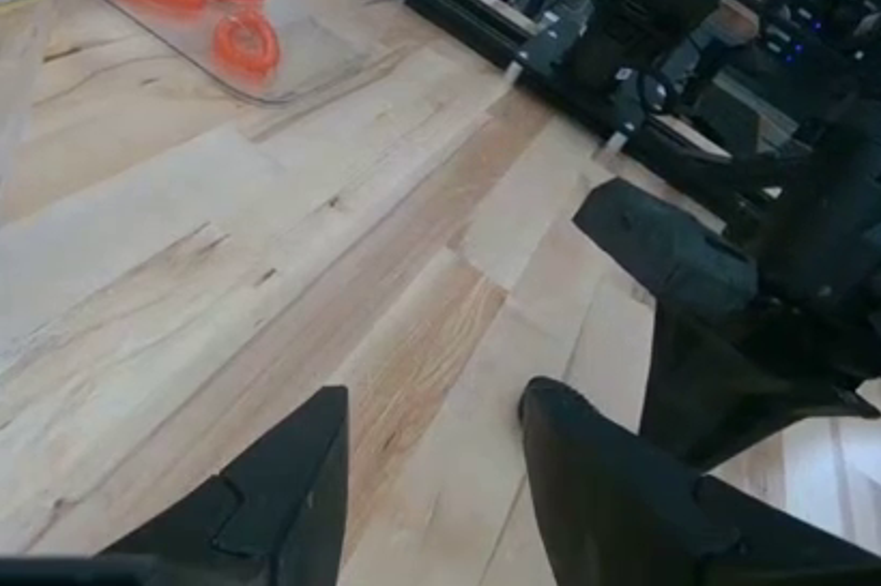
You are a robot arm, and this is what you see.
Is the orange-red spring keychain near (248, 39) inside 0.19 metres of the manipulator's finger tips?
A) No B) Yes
A)
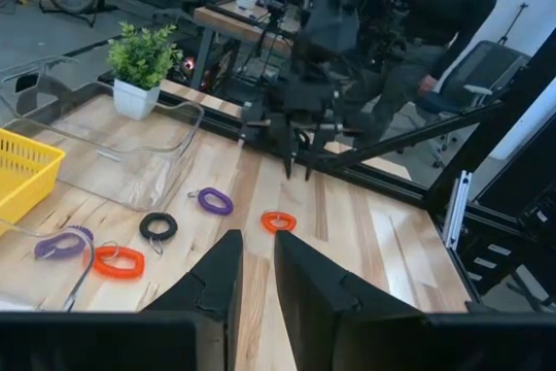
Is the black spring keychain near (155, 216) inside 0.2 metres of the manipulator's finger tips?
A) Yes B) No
B)
